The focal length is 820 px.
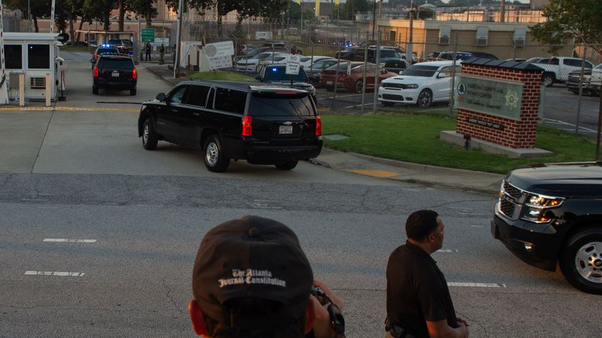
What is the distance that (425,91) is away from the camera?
28.7 m

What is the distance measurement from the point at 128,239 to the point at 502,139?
1053 centimetres

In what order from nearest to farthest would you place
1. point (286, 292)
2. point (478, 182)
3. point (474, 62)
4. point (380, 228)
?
point (286, 292) < point (380, 228) < point (478, 182) < point (474, 62)

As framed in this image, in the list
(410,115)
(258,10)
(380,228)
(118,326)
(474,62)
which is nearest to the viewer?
(118,326)

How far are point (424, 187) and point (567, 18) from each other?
94.5 feet

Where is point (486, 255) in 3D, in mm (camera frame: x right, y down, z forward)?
(2275, 1076, 10343)

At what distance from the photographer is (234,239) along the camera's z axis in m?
2.17

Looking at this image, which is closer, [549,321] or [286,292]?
[286,292]

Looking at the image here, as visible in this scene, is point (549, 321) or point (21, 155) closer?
point (549, 321)

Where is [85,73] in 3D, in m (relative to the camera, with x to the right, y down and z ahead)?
(-12.35, -5.49, 46.65)

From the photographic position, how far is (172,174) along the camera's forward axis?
50.6 feet

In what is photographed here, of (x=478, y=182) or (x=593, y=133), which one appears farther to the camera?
(x=593, y=133)

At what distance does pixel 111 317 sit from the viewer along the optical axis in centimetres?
737

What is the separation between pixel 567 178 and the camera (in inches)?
369

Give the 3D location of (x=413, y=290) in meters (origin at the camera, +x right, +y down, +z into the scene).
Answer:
(0.61, 0.66, 4.53)

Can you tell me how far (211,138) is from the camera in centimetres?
1612

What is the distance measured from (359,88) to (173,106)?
1906cm

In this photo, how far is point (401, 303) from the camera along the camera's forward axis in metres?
4.61

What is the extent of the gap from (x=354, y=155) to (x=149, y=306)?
1122cm

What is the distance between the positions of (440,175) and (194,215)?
612 cm

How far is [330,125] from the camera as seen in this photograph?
75.0 feet

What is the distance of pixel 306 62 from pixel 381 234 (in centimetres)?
3208

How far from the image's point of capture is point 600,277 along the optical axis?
8.89m
